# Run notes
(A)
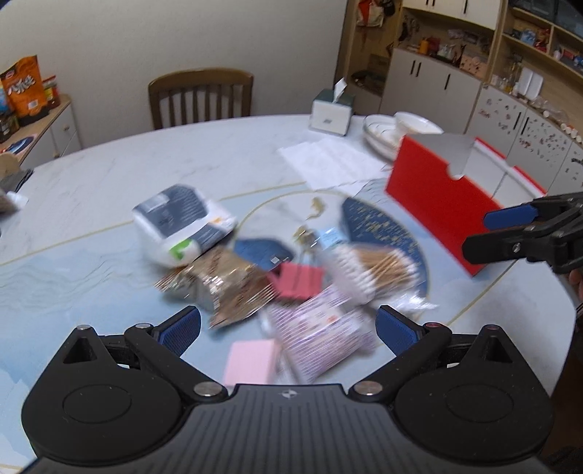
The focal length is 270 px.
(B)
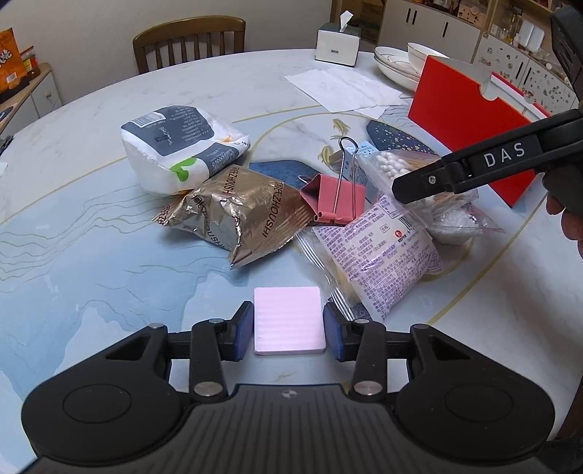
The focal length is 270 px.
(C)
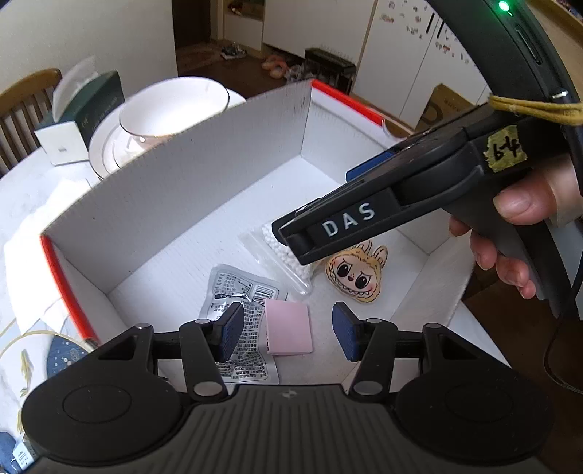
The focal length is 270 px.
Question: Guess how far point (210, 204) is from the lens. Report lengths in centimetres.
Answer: 26.2

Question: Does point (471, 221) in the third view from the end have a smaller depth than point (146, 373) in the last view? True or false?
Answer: False.

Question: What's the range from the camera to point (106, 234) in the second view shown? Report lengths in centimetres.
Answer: 19.7

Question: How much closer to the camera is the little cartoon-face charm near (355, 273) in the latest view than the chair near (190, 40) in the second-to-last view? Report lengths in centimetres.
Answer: 61.2

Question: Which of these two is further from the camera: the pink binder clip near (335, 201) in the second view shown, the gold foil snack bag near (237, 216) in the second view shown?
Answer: pink binder clip

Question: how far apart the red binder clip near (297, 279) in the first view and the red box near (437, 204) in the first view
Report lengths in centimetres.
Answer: 24.1

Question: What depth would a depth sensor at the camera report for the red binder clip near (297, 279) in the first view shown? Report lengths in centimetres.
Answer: 25.6

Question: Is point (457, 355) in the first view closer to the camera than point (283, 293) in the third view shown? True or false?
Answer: True.

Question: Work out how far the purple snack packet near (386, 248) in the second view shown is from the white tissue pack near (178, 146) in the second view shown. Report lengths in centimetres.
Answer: 17.3

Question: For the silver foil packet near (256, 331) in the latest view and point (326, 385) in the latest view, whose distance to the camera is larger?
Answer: silver foil packet near (256, 331) in the latest view

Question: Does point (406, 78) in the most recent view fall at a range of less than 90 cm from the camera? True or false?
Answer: False.

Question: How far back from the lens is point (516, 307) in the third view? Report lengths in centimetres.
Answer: 109.0

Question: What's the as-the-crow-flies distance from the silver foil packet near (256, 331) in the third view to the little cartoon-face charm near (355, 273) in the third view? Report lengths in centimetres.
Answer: 9.6

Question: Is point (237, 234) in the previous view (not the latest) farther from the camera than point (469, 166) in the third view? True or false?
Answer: True.

